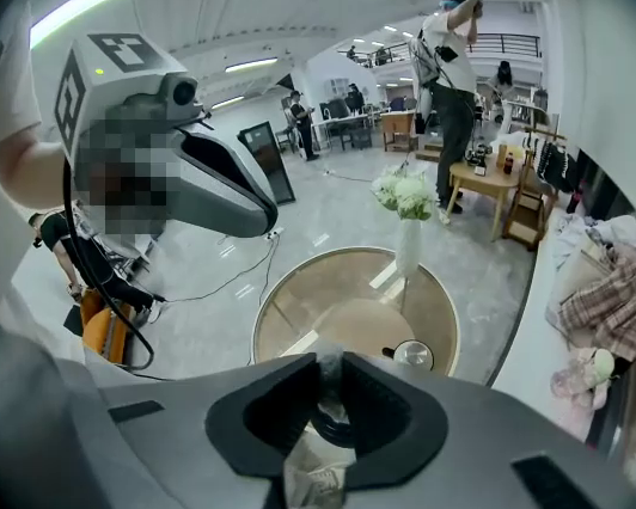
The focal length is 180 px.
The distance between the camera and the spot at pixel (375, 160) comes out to 2.99 m.
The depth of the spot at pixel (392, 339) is 0.63 m.
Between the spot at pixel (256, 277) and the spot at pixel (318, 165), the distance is 2.97 m.
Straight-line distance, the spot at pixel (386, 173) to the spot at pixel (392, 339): 0.60 m.
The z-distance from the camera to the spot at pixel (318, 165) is 3.55 m.
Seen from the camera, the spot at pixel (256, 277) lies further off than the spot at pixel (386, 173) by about 1.03 m.
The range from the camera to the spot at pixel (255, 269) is 1.53 m.
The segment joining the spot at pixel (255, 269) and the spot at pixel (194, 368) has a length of 0.89 m.
